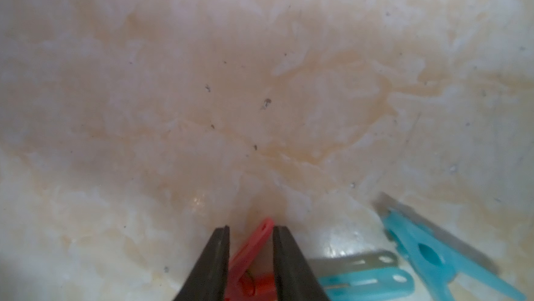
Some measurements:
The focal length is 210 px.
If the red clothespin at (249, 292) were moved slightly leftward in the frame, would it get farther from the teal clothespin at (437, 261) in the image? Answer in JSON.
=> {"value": "yes"}
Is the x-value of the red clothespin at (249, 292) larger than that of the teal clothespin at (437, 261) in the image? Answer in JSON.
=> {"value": "no"}
